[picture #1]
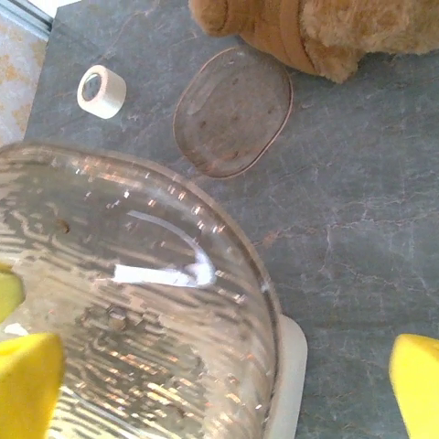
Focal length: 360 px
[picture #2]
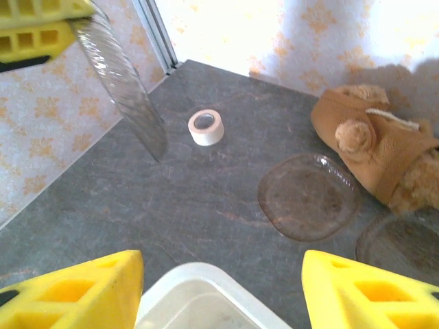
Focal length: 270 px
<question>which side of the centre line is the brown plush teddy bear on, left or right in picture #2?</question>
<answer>right</answer>
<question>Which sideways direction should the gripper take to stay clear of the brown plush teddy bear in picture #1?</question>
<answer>left</answer>
